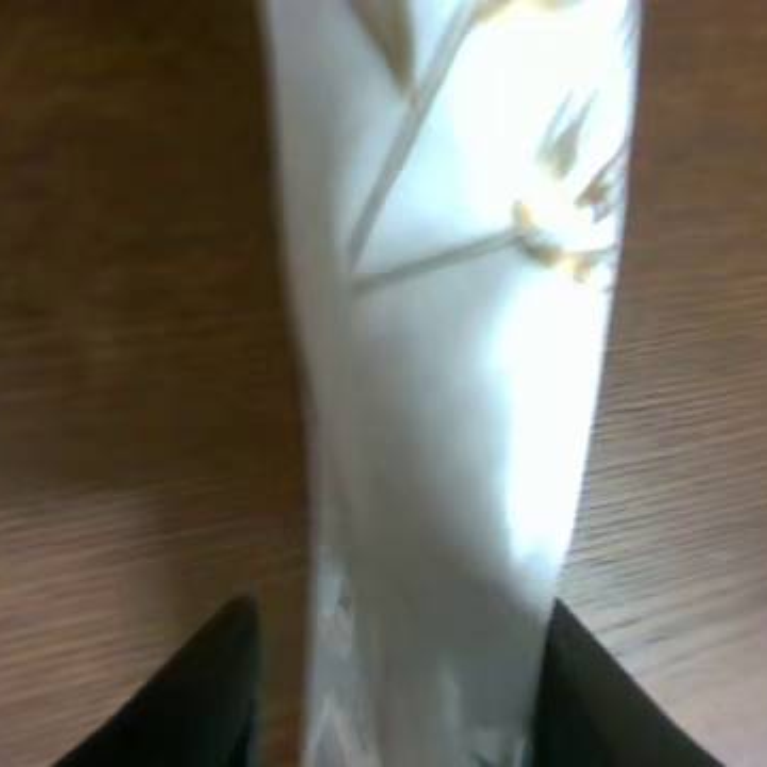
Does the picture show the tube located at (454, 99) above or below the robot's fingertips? Above.
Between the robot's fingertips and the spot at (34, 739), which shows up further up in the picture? The robot's fingertips.
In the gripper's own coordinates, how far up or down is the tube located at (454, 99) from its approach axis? 0.067 m up.
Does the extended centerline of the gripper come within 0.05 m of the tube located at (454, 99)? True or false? False.
